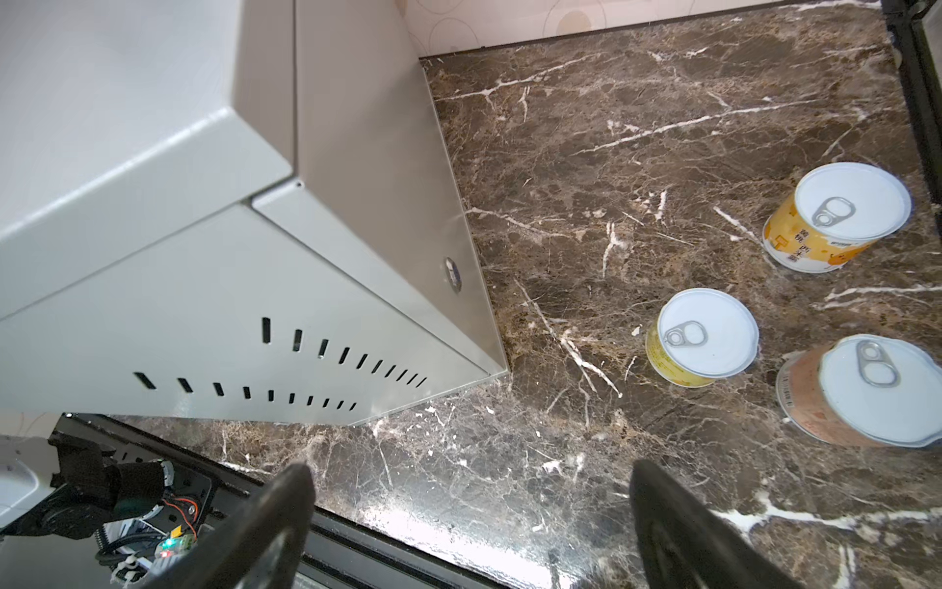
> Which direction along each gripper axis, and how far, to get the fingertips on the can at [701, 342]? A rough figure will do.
right by 20 centimetres, down by 8 centimetres, forward by 17 centimetres
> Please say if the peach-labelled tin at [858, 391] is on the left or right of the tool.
right
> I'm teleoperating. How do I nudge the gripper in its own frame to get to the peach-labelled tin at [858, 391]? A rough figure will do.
right by 29 centimetres, down by 8 centimetres, forward by 12 centimetres
